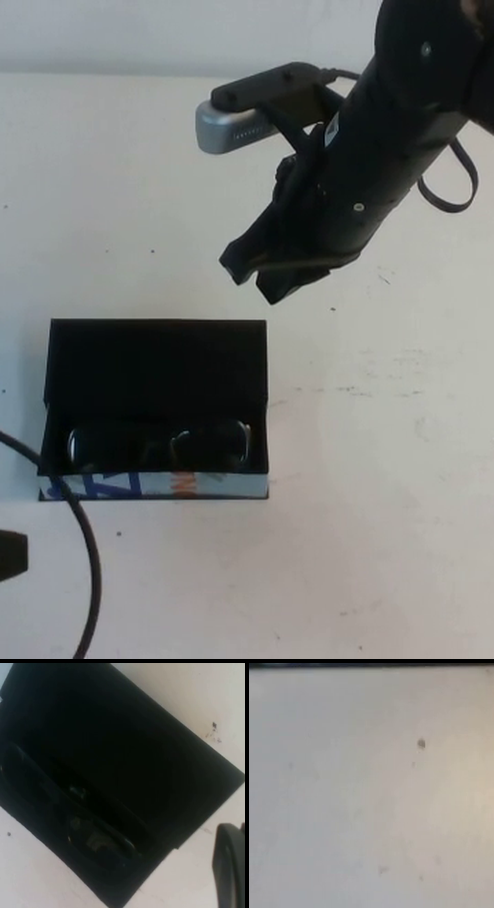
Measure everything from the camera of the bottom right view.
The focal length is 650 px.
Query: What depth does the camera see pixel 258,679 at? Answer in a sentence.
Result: From the lens, pixel 258,679 is about 22.7 centimetres away.
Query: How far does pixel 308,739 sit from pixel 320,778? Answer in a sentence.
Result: The 3D distance between pixel 320,778 and pixel 308,739 comes to 1.4 centimetres.
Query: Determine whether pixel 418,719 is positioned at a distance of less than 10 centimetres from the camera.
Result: no
